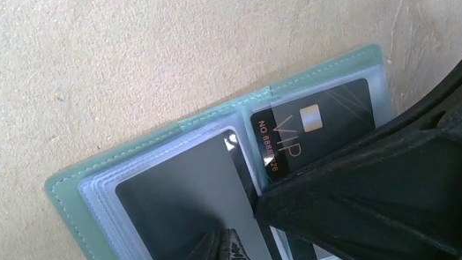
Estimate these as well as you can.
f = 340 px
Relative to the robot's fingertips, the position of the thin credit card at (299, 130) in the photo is higher.
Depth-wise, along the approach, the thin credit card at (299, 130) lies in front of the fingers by 4.3cm.
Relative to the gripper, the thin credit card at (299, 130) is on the right.
